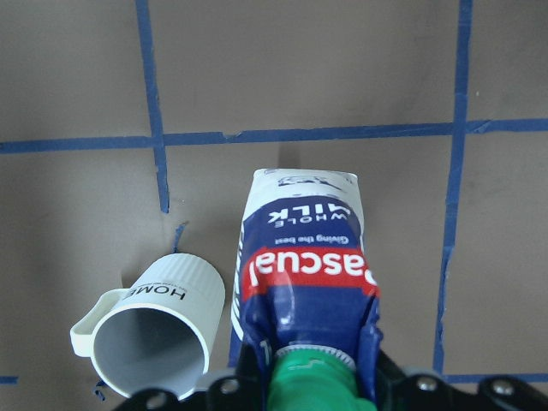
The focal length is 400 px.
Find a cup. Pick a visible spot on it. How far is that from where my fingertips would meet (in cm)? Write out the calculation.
Where the fingertips would meet: pixel (305, 348), depth ≈ 16.0 cm
Cup: pixel (147, 334), depth ≈ 34.6 cm
Ahead = object depth - fingertip depth = 34.6 - 16.0 = 18.6 cm
Right of the fingertips ≈ -12.3 cm
Down from the fingertips ≈ 5.4 cm
Straight-line distance = sqrt(ahead^2 + right^2 + down^2) = sqrt(18.6^2 + (-12.3)^2 + 5.4^2) = 22.9 cm
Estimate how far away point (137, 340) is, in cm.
33.1
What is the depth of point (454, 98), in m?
0.312
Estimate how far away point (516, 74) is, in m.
0.305
